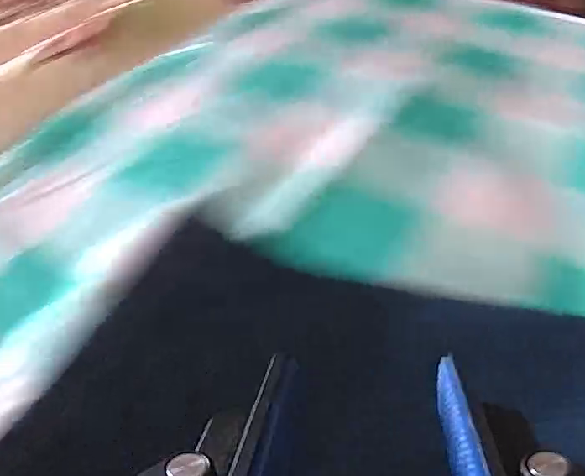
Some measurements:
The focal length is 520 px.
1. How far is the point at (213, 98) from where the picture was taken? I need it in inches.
14.0
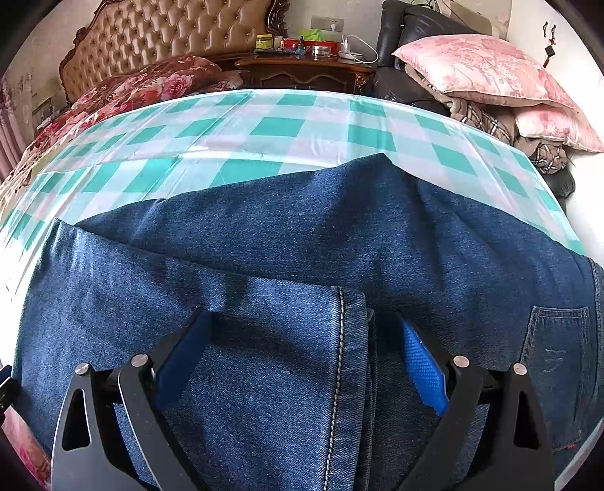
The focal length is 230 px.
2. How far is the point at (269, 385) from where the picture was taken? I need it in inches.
3.5
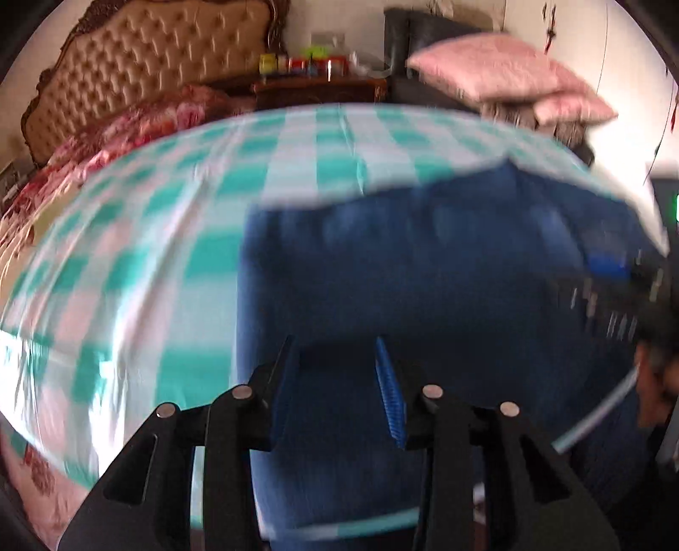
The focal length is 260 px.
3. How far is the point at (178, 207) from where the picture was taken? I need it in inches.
9.9
